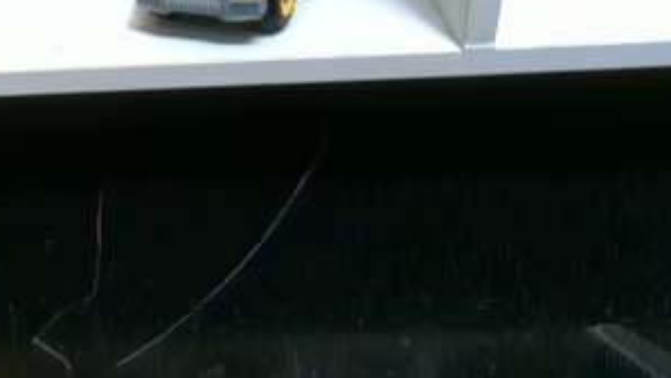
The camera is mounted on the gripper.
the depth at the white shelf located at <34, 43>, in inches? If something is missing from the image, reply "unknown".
11.6 in
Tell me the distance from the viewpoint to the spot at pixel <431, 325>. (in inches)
12.4 in
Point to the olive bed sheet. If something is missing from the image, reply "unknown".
unknown
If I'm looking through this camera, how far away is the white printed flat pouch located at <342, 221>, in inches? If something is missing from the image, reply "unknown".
unknown
